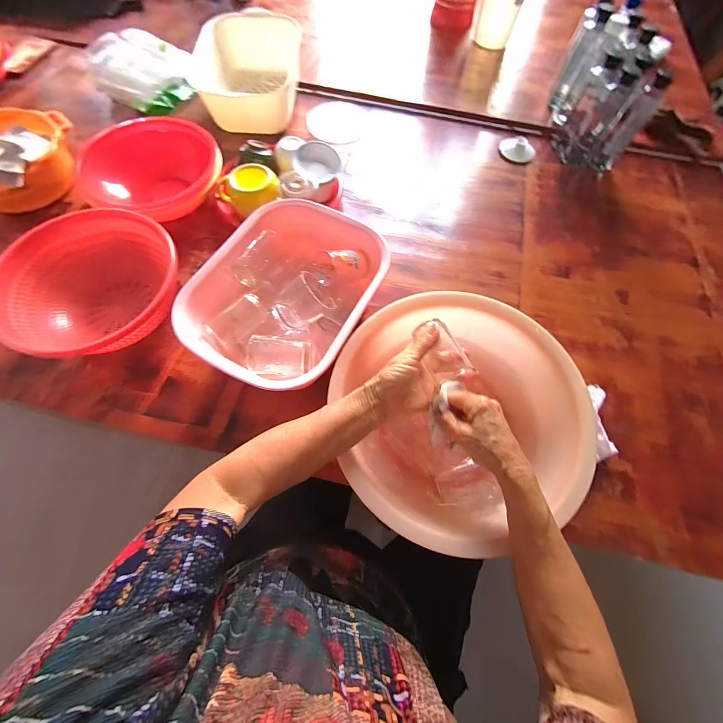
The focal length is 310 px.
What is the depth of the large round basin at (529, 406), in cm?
44.5
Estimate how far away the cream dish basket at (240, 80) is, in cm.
72.4
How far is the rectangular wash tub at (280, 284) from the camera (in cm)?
49.2
